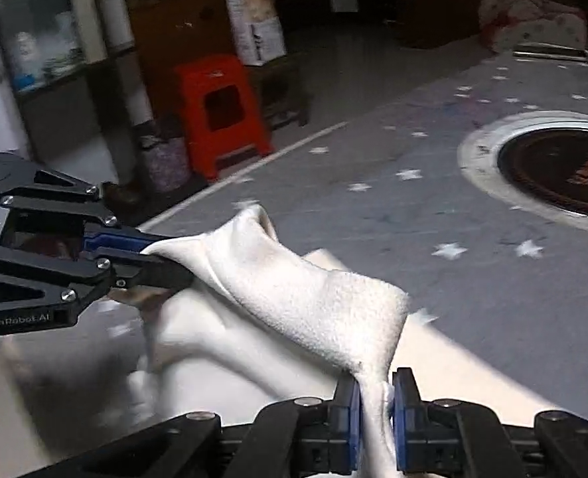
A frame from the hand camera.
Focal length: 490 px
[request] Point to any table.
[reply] <574, 306>
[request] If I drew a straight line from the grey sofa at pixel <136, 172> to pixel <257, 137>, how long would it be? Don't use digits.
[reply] not in frame
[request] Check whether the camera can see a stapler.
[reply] no
